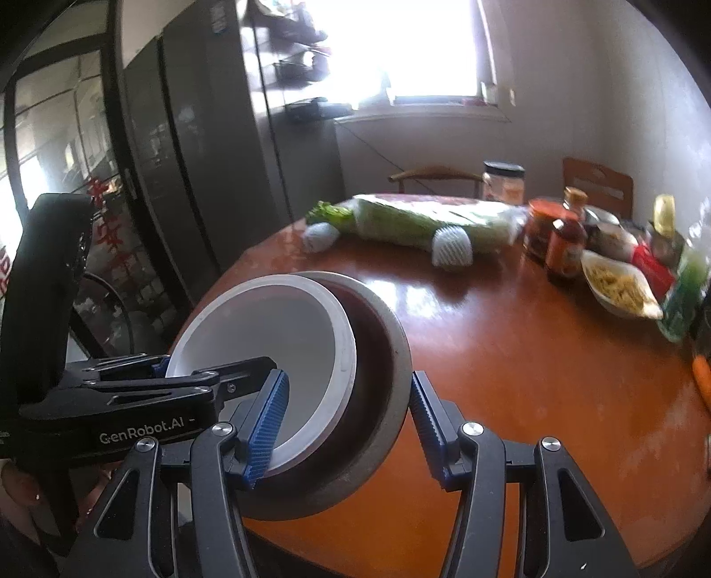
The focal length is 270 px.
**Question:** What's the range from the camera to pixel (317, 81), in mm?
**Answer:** approx. 956 mm

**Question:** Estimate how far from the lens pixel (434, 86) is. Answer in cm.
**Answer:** approx. 104.2 cm

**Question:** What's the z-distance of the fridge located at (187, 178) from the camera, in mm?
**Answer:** approx. 986 mm

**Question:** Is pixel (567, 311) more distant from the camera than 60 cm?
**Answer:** no

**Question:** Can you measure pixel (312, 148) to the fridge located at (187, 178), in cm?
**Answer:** approx. 58.7 cm

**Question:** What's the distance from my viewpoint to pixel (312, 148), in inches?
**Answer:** approx. 42.6 in

